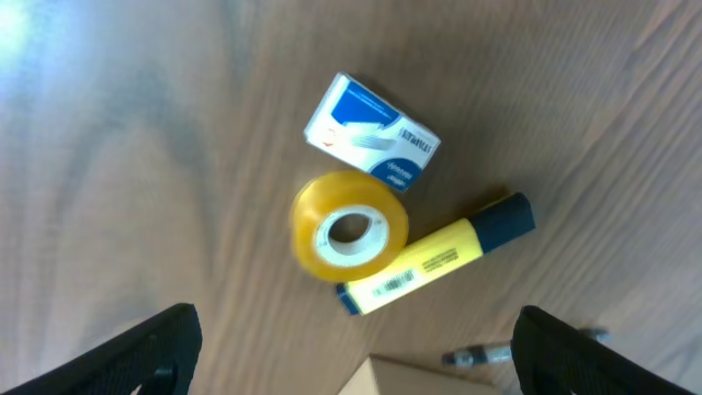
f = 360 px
> I'm trying to figure out if the surface at (395, 318) or the surface at (292, 136) is closer to the camera. Which?
The surface at (292, 136)
> Between the surface at (532, 188) and the surface at (103, 238), which is further from where the shot was taken?
The surface at (532, 188)
> Which object has the greater depth, the surface at (450, 132) or the surface at (399, 364)?
The surface at (399, 364)
